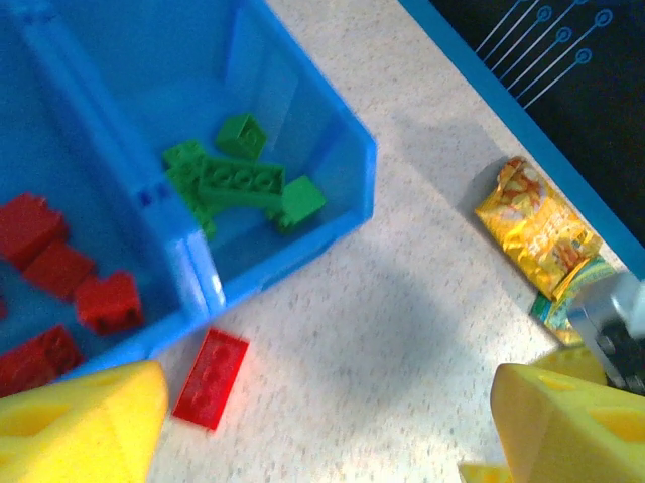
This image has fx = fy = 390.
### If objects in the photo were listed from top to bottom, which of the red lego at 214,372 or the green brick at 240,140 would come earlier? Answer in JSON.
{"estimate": "the green brick"}

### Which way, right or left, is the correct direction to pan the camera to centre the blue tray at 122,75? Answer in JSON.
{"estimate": "left"}

